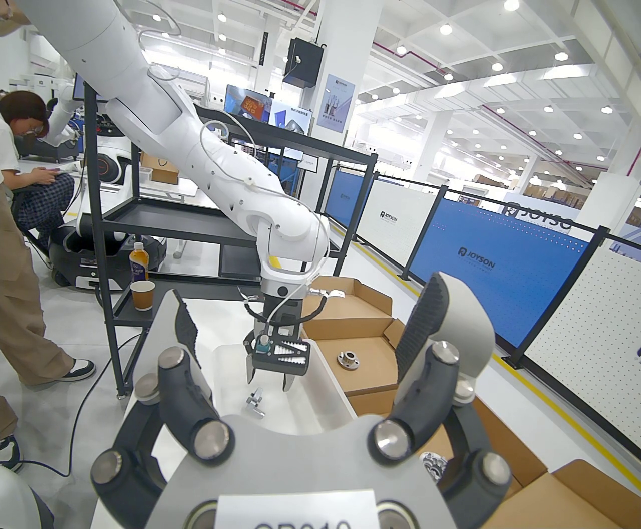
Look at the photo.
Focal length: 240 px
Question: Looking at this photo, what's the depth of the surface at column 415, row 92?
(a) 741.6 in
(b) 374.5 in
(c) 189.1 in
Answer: c

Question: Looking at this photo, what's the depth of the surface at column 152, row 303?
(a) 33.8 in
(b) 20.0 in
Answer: a

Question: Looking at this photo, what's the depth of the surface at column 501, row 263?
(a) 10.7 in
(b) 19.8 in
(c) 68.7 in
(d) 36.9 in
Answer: c

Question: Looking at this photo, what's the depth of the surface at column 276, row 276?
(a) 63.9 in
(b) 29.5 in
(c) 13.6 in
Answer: c

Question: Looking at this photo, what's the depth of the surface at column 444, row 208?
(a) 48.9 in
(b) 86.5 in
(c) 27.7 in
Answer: b

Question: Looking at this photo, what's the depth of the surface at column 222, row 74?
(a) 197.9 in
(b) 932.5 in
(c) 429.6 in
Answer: a

